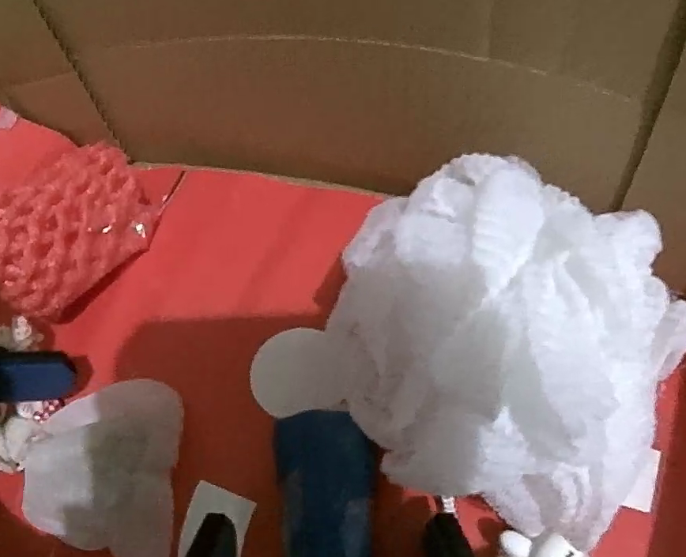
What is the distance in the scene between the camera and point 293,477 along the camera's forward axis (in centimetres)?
12.0

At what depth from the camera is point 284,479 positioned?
0.400 feet

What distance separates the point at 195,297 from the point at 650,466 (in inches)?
6.49

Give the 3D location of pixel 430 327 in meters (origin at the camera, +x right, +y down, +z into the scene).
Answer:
(0.016, 0.008, 0.085)

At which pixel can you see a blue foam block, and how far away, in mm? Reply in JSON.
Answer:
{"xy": [327, 551], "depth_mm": 105}

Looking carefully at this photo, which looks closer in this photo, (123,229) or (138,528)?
(138,528)

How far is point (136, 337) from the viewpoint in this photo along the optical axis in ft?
0.538

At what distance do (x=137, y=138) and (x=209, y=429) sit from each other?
5.45 inches

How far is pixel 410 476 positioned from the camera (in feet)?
0.294

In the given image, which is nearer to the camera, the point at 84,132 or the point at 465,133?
the point at 465,133

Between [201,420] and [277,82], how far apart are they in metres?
0.114

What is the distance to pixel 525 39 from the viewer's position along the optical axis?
4.33 inches

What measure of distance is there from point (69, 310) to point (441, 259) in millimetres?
151

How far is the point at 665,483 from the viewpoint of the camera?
4.63 inches

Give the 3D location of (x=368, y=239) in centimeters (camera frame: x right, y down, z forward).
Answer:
(0.6, -0.9, 11.0)

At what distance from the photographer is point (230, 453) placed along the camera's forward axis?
0.137 meters

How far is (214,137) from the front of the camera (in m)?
0.189

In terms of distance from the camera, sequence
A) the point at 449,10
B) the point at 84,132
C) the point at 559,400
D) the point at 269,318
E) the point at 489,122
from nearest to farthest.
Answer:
the point at 559,400
the point at 449,10
the point at 489,122
the point at 269,318
the point at 84,132
